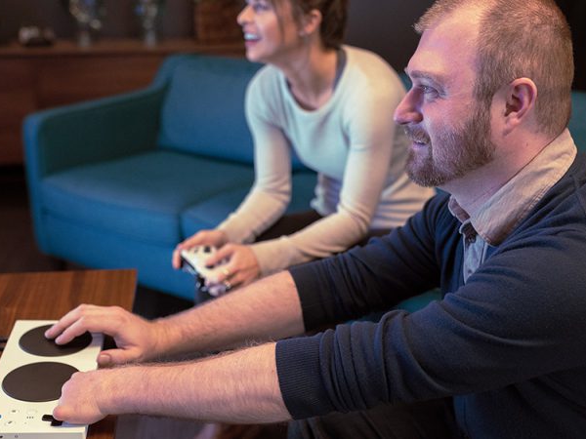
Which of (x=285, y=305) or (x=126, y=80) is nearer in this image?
(x=285, y=305)

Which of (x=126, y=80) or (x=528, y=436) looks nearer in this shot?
(x=528, y=436)

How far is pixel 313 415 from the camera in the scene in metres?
1.05

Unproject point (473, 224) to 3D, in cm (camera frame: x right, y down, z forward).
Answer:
(24, 1, 115)

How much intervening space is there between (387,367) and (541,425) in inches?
9.0

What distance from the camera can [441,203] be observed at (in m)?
1.38

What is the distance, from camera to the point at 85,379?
1.12 meters

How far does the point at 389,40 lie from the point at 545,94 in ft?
6.04

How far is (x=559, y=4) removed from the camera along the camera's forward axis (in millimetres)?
3059

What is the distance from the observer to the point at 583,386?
101 centimetres

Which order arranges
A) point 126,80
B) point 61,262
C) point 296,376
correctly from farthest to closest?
1. point 126,80
2. point 61,262
3. point 296,376

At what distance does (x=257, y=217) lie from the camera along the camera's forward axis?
212cm

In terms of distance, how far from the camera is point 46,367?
1212 millimetres

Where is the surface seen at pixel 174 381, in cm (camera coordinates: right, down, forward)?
(-15, 21, 109)

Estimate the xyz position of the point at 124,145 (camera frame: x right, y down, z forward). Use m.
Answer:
(-0.62, -0.27, 3.16)

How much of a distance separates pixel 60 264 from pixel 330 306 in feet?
6.31

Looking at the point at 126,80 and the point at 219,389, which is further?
the point at 126,80

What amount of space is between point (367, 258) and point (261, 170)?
778 millimetres

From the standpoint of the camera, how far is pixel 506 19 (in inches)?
41.9

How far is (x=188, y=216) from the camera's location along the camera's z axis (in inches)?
100

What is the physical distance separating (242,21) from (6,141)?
7.08 feet

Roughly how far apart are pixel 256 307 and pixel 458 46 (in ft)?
1.82

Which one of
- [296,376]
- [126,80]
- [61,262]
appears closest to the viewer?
[296,376]
